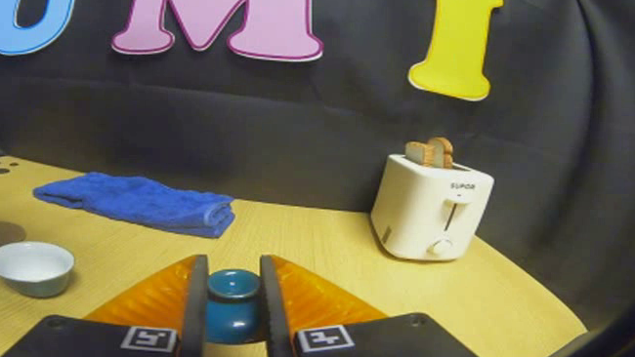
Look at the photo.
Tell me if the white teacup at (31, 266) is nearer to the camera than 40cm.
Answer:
yes
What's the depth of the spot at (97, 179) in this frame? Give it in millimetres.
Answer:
approximately 495mm
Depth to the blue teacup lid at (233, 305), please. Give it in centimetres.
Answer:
approximately 11.5cm
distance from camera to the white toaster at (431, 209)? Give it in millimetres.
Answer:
approximately 387mm
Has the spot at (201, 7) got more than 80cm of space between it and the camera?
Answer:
no
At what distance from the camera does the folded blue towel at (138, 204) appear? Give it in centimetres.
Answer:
approximately 46.8cm
